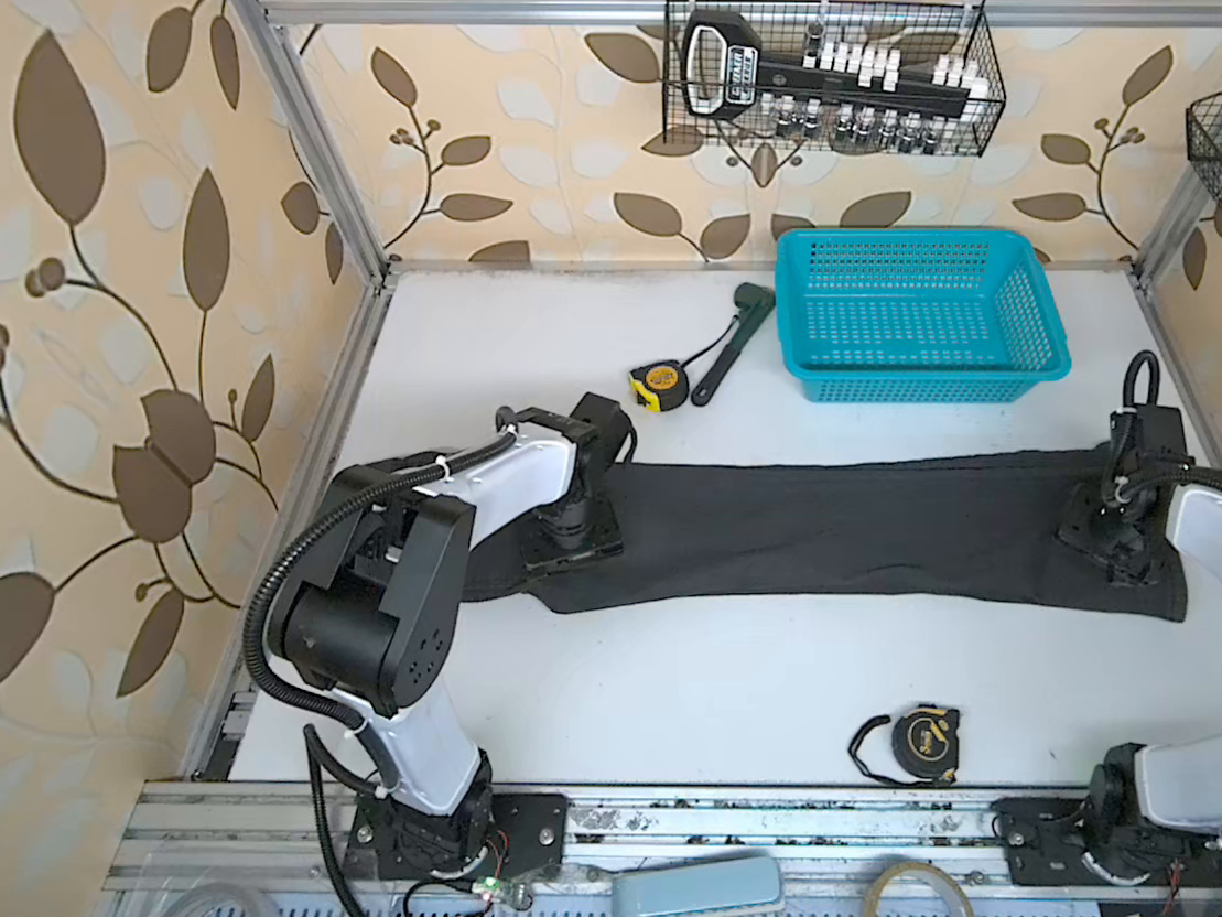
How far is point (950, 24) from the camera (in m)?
0.934
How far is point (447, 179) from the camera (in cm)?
115.1
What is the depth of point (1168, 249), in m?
1.203
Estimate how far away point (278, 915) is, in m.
0.719
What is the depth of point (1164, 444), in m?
0.735
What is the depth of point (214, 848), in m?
0.762
